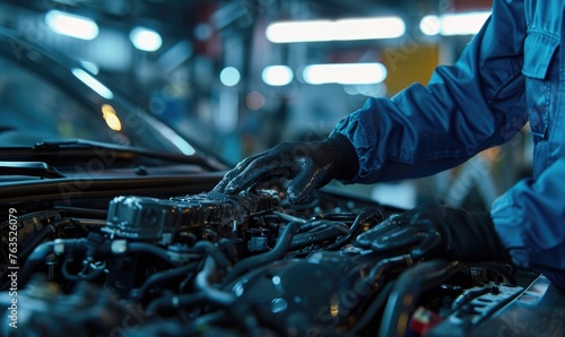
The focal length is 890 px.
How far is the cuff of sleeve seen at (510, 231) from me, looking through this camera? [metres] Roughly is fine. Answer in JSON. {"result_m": 1.40}
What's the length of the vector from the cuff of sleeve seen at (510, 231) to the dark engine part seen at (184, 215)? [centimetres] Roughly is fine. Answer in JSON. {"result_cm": 52}
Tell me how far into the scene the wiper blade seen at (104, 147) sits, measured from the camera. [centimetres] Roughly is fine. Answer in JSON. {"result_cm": 193}
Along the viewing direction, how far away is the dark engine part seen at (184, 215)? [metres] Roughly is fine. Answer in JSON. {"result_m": 1.43}
